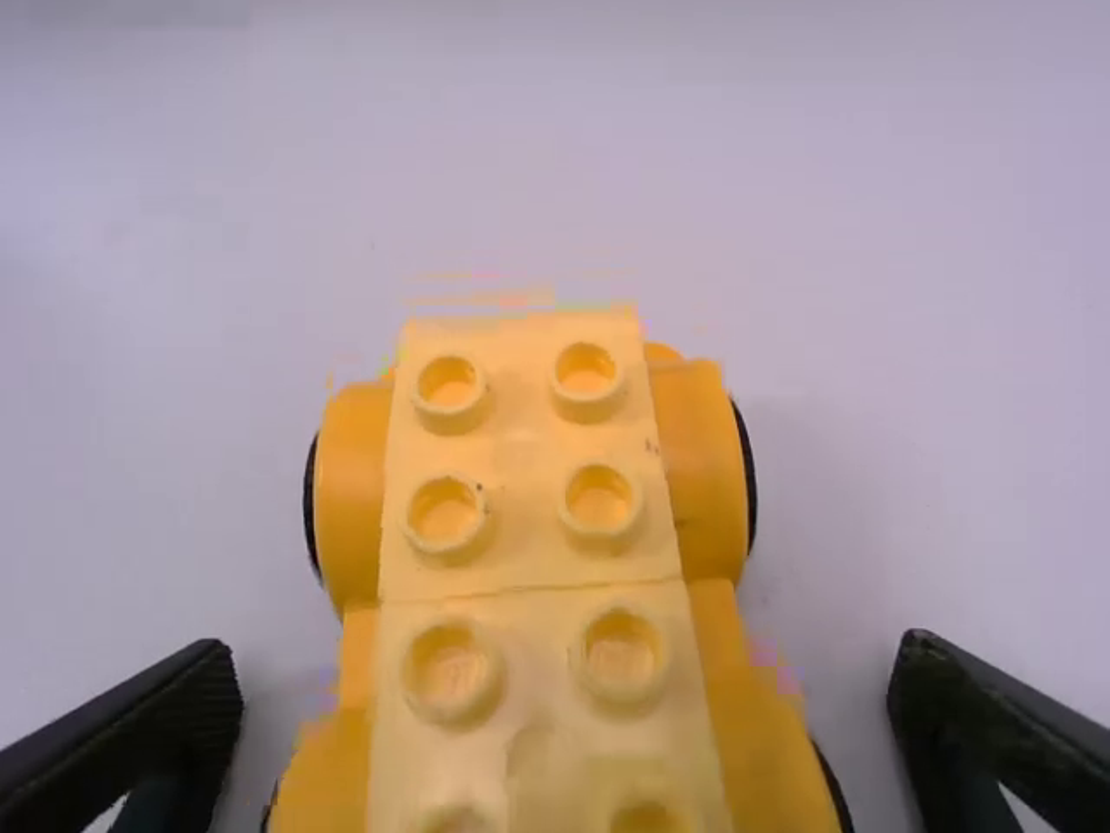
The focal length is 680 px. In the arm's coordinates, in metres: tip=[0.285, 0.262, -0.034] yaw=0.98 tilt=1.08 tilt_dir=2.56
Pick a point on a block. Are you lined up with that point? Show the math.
Block: at (526, 481)
Where the gripper would land if lowered vertically: (562, 674)
Gap right in the image ≈ -0.003 m
Gap up in the image ≈ 0.012 m
Image right, in the arm's axes = (cos(yaw), sin(yaw)) = (cos(0.98), sin(0.98)) = (0.557, 0.830)
Image up, in the arm's axes = (-sin(yaw), cos(yaw)) = (-0.830, 0.557)
Move = gap right × image right + gap up × image up = -0.003 × (0.557, 0.830) + 0.012 × (-0.830, 0.557) = (-0.012, 0.004) m
Target = tip + move = (0.285, 0.262) + (-0.012, 0.004) = (0.273, 0.266) m
Length of the move = √((-0.012)² + 0.004²) = 0.013 m
Lined up (within 0.02 m)? 0.013 < 0.02, so yes
